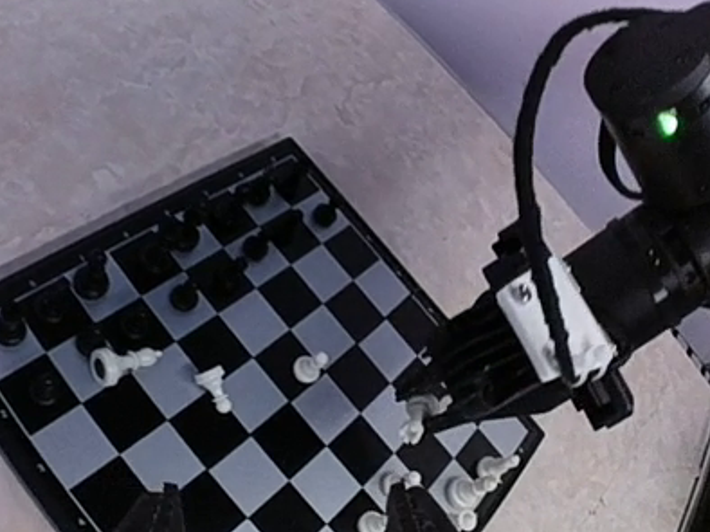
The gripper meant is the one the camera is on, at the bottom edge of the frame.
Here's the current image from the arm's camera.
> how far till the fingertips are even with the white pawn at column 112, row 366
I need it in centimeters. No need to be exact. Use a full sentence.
The fingertips would draw level with the white pawn at column 112, row 366 after a forward move of 17 centimeters.
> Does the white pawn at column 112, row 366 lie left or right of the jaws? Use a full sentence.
Measured against the claw, the white pawn at column 112, row 366 lies left.
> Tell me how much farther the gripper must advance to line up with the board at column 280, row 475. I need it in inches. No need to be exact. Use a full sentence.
Counting only the direction the gripper points, the board at column 280, row 475 is ahead of the jaw tips by 6 inches.
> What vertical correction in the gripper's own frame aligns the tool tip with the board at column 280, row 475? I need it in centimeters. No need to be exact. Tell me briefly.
It's 18 centimeters down in the gripper's frame.
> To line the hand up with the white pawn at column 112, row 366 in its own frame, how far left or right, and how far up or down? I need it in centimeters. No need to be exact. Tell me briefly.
The gripper should go 8 centimeters left and 11 centimeters down.
